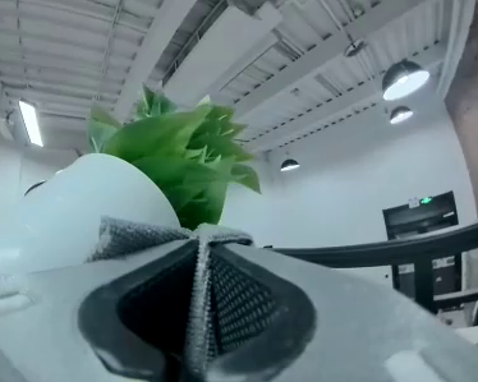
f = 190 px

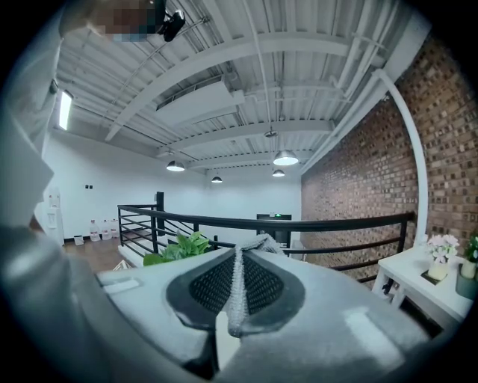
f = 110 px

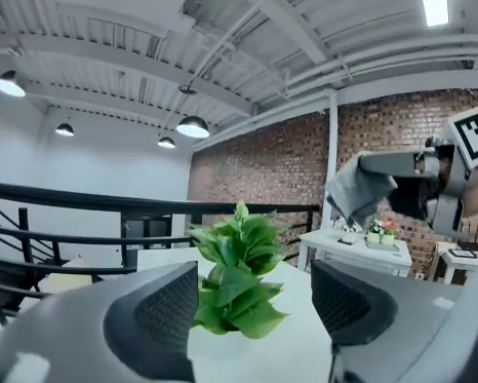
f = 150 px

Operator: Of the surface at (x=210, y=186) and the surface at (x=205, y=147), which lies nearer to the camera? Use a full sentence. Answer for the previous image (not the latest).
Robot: Between the surface at (x=205, y=147) and the surface at (x=210, y=186), the nearer to the camera turns out to be the surface at (x=205, y=147).
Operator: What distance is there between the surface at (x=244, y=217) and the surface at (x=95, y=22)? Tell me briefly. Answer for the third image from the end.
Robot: The surface at (x=244, y=217) and the surface at (x=95, y=22) are 547cm apart.
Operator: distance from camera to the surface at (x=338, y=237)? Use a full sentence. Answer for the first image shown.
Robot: From where the picture was taken, the surface at (x=338, y=237) is about 569cm away.
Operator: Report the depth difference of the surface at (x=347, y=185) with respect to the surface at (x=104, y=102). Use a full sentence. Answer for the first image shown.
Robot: The surface at (x=347, y=185) sits deeper in the scene than the surface at (x=104, y=102), by 301cm.
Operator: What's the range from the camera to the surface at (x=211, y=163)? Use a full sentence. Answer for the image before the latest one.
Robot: The distance from the camera to the surface at (x=211, y=163) comes out to 510cm.
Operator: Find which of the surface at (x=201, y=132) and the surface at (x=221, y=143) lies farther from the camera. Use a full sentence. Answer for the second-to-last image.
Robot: Comparing the surface at (x=201, y=132) with the surface at (x=221, y=143), the object at greater depth is the surface at (x=221, y=143).
